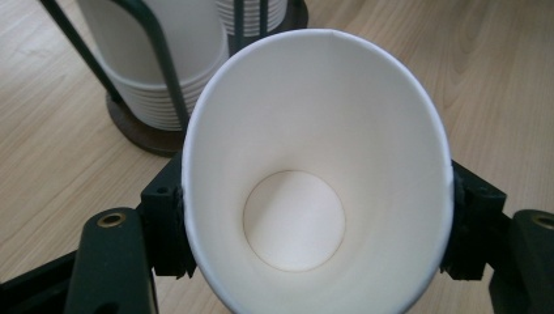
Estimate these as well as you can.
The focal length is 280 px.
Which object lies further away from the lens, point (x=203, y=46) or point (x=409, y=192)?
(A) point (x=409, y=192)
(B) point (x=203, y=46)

(B) point (x=203, y=46)

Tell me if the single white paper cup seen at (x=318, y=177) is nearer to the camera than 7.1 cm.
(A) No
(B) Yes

(A) No

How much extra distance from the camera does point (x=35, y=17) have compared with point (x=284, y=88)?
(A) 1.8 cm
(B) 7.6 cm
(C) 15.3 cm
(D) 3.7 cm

(C) 15.3 cm

